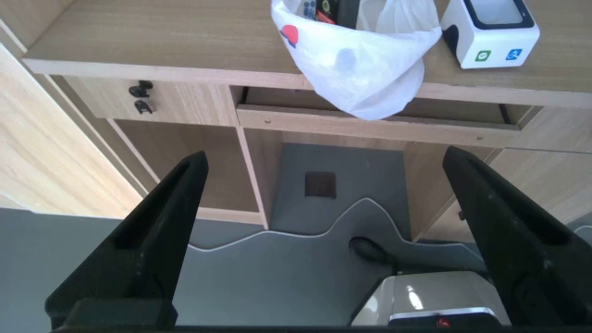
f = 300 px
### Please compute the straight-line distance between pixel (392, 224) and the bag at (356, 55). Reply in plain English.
Between pixel (392, 224) and the bag at (356, 55), the distance is 0.82 m.

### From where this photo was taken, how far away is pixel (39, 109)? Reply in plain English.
From where the picture was taken, pixel (39, 109) is about 0.60 m away.

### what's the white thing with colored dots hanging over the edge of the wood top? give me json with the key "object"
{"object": "plastic bag"}

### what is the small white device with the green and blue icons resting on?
it's resting on top of the light wood desk.

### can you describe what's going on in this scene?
the camera is looking at a light wood desk or counter with drawers, with a couple of items on top and a grey floor below. a pale cable runs along the floor, and a shiny rounded object sits near the bottom of the view. two black gripper fingers reach in from the lower left and right.

